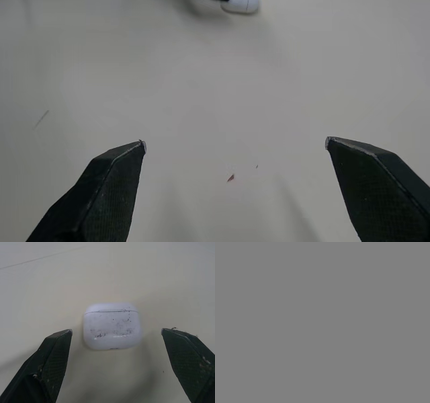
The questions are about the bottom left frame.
* **camera range to the earbud case at <111, 326>:** 10.4 cm.
* **greater camera distance (the surface at <84, 318>, the surface at <195, 386>):** The surface at <84, 318>.
* **lens-to-surface at <176, 347> distance:** 7.9 cm.
* **the surface at <193, 395>/the surface at <69, 338> farther from lens:** The surface at <69, 338>.
